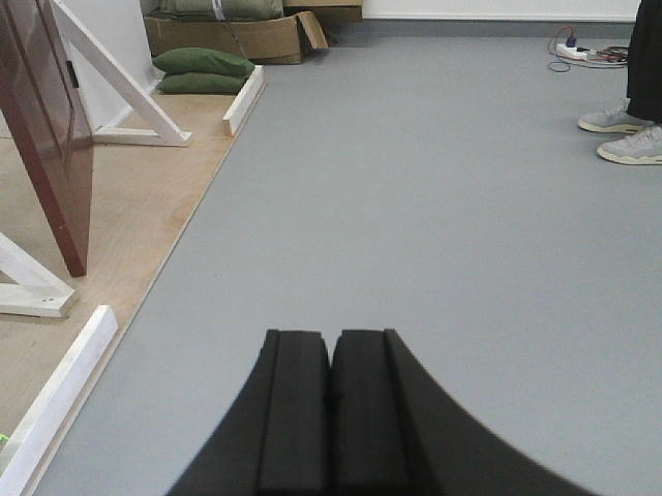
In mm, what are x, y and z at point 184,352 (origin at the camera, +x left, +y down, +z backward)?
(356, 297, -1258)

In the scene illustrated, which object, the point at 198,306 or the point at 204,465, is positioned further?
the point at 198,306

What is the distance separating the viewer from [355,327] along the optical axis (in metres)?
1.276

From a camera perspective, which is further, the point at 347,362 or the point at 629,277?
the point at 629,277

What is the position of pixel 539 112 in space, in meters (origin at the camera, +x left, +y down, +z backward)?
(-0.958, -0.549, -2.370)

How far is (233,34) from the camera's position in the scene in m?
2.716

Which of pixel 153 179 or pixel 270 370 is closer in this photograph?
pixel 270 370

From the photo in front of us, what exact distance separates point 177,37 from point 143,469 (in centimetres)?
248.7

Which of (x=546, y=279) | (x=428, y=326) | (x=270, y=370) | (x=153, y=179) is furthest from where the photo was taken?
(x=153, y=179)

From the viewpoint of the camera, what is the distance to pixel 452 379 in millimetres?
1188

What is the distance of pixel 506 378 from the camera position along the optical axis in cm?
119.2

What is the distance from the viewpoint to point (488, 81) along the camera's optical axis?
2680mm

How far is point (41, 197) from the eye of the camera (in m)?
1.299

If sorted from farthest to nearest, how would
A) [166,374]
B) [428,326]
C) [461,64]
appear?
[461,64] > [428,326] > [166,374]

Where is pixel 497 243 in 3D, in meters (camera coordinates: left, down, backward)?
(-0.515, 0.037, -1.595)

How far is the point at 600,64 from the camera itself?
9.367ft

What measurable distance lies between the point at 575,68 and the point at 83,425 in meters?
2.824

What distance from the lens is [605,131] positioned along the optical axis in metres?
2.181

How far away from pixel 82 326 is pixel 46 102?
25.15 inches

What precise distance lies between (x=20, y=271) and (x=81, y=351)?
31.9cm

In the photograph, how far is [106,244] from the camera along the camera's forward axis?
158.8 centimetres

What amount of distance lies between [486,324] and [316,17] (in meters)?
2.323

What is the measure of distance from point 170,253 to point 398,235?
709 mm
